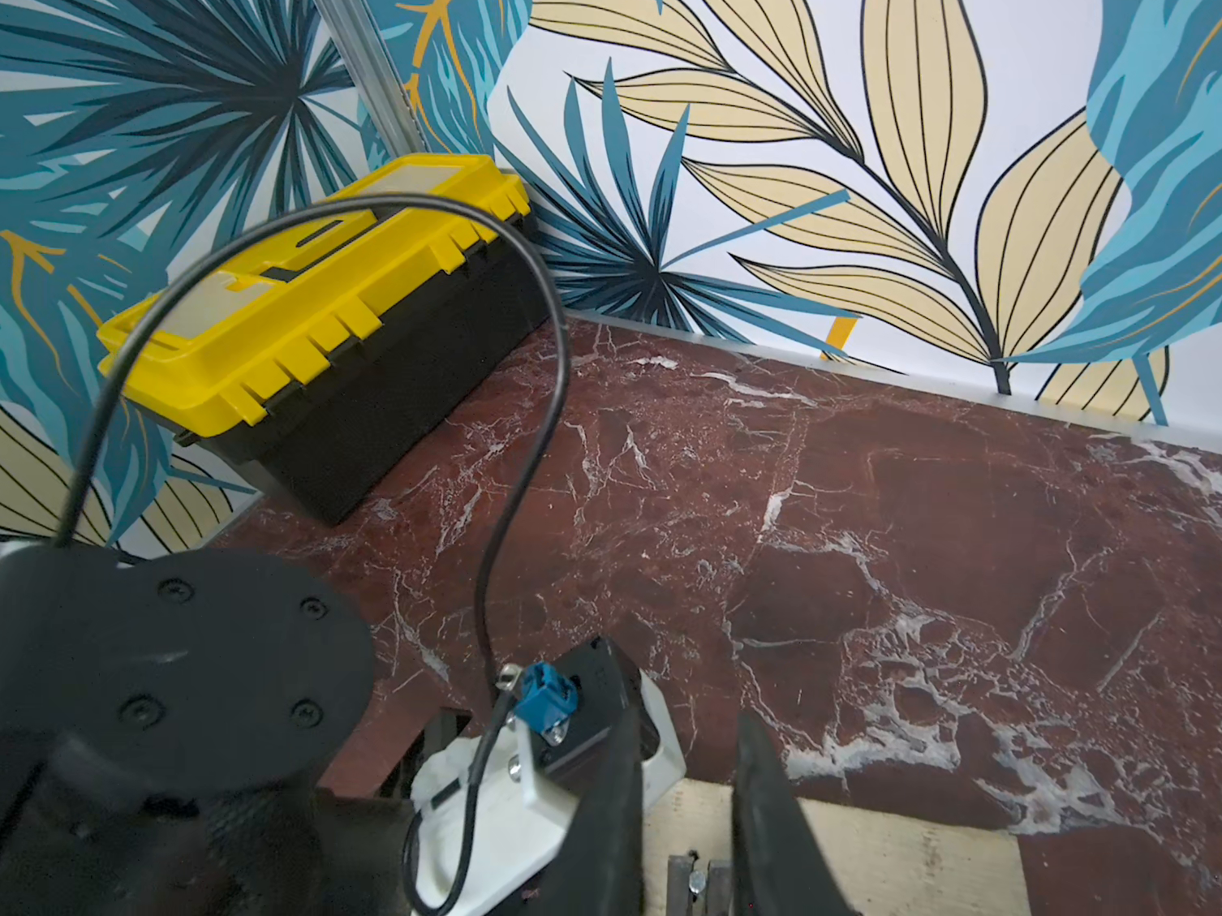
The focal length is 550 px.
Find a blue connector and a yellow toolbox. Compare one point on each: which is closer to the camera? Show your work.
Blue connector: at (548, 696), depth ≈ 15.5 cm
Yellow toolbox: at (333, 341), depth ≈ 43.2 cm
Comparison: 15.5 < 43.2
Closer to the camera: blue connector
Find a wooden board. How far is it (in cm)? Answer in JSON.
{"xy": [911, 868], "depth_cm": 23.7}
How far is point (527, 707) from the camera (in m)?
0.154
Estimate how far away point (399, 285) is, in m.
0.475
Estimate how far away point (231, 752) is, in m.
0.106
